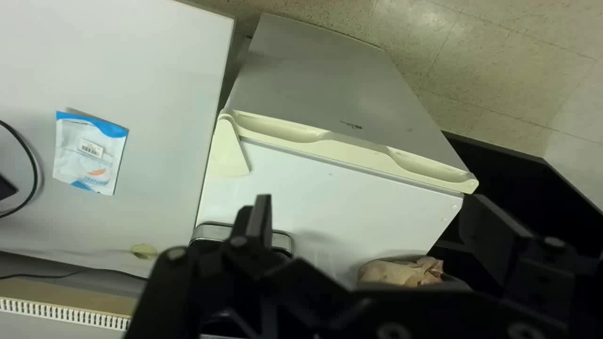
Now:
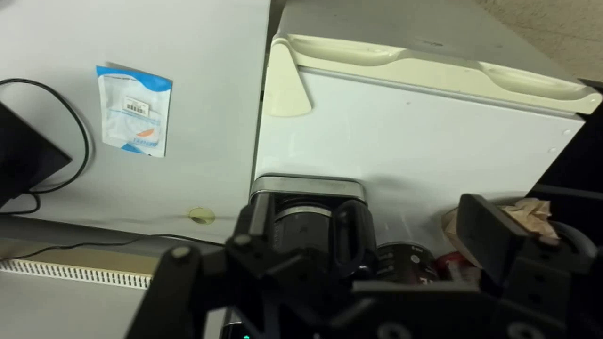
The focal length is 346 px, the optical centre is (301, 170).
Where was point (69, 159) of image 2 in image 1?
[16, 190]
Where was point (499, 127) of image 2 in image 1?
[403, 198]
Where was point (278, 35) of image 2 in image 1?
[225, 109]
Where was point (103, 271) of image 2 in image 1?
[41, 304]
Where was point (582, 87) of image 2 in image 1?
[465, 173]
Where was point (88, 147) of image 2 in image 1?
[37, 180]
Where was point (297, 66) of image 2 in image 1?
[239, 136]
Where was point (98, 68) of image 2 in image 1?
[58, 112]
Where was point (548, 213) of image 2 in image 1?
[441, 271]
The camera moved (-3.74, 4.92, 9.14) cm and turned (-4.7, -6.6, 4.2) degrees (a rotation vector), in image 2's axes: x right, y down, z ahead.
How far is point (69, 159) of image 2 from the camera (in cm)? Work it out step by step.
Match in image 1: (16, 190)
Lens distortion: small
Without the rotation = (16, 190) rotated by (4.7, 6.6, -4.2) degrees = (79, 179)
Shift in y = 179 - 159 = 20 px
Pixels from centre = 179 - 170 = 9 px
Depth = (focal length * move down - pixels from centre * move ahead) / shift = (346 * 4.92 - 9 * 9.14) / 20 = (1702.32 - 82.26) / 20 = 1620.06 / 20 = 81.0 cm
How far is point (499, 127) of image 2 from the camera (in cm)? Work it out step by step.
Match in image 1: (403, 198)
Lens distortion: small
Without the rotation = (403, 198) rotated by (4.7, 6.6, -4.2) degrees = (449, 161)
Shift in x = 449 - 499 = -50 px
Pixels from centre = 449 - 301 = 148 px
Depth = (focal length * move right - pixels from centre * move ahead) / shift = (346 * (-3.74) - 148 * 9.14) / (-50) = (-1294.04 - 1352.72) / (-50) = -2646.76 / (-50) = 52.9 cm
